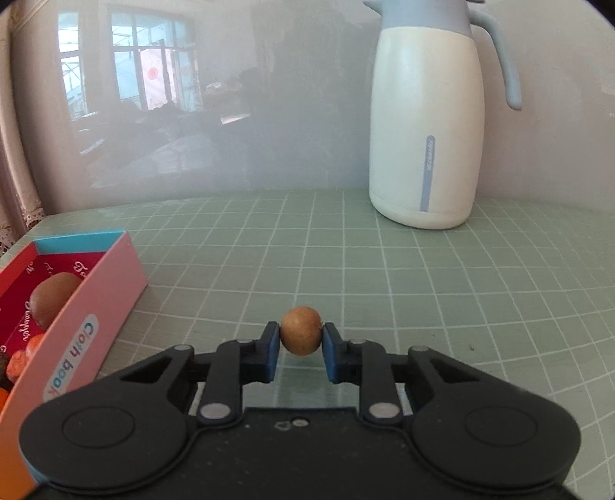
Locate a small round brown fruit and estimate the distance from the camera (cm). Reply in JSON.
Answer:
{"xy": [301, 335], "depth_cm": 12.1}

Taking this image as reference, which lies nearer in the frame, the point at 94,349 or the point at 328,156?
the point at 94,349

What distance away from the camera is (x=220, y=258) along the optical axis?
262 millimetres

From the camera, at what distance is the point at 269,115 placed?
1.145 feet

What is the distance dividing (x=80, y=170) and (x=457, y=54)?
24.90 inches

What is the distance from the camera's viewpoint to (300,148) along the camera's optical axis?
14.56 inches

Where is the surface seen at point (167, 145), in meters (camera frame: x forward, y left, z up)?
(0.388, 0.211, 0.181)

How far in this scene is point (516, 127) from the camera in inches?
11.37

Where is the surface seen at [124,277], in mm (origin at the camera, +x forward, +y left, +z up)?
(200, 143, -13)

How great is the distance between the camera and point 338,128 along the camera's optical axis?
0.35 metres

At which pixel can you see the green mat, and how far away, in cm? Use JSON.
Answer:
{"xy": [423, 289], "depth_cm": 20.8}

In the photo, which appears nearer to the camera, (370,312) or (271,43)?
(370,312)

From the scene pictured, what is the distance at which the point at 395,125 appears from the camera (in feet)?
0.77

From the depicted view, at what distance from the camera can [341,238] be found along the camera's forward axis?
275 millimetres

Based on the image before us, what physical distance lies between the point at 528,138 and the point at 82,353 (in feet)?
1.82

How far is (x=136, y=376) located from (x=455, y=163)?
28.0 cm

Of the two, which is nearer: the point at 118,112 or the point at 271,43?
the point at 271,43

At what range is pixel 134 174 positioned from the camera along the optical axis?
0.42 meters

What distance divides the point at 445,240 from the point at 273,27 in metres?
0.33

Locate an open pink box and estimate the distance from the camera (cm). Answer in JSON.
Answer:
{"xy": [96, 304], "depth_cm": 16.3}
